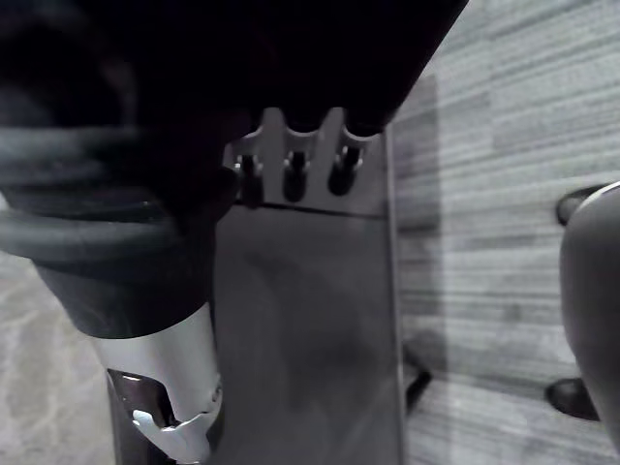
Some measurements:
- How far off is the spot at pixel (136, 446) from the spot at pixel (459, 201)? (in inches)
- My estimate is 24.0 inches.
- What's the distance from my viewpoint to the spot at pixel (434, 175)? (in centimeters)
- Roughly 60.4 centimeters.
